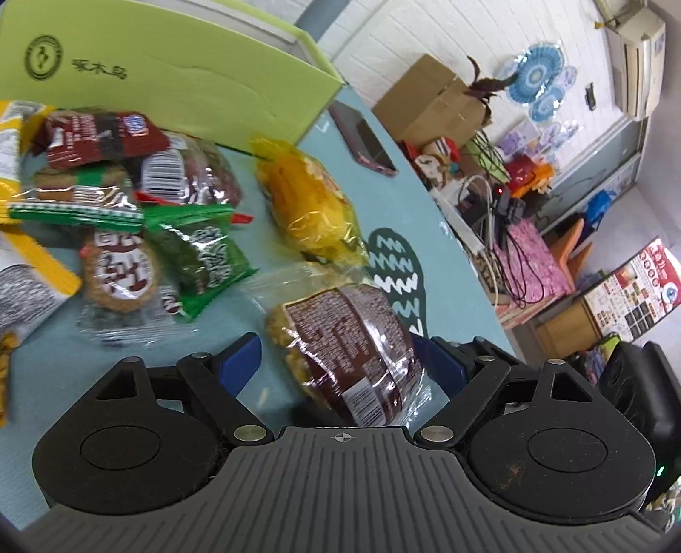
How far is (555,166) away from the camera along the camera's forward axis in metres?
1.578

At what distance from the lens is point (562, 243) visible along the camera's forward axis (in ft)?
7.542

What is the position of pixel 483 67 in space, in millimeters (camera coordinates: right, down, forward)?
(446, -651, 823)

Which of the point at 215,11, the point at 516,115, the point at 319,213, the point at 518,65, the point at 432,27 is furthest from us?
the point at 516,115

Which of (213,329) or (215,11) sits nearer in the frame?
(213,329)

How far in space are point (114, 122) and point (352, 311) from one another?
0.543 feet

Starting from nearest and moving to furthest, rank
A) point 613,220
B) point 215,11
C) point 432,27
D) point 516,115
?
point 215,11 → point 432,27 → point 516,115 → point 613,220

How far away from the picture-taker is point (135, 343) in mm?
118

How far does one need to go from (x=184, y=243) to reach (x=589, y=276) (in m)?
3.608

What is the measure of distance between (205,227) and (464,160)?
0.884 m

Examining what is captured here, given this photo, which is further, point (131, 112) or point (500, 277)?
point (500, 277)

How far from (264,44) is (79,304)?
0.187 meters

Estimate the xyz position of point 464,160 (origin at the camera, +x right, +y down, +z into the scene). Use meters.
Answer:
(0.347, -0.313, 0.861)

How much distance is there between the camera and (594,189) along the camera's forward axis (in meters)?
2.160

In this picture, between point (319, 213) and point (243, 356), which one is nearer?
point (243, 356)

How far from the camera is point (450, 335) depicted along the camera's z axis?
288 millimetres

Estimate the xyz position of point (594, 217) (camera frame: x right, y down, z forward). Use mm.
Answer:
(2316, -456, 2282)

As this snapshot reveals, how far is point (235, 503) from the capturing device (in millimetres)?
41

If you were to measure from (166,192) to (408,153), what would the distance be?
29.43 inches

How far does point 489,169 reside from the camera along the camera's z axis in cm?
94.2

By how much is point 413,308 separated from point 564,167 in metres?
2.038

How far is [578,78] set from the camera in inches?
37.12

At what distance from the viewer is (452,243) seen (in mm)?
422
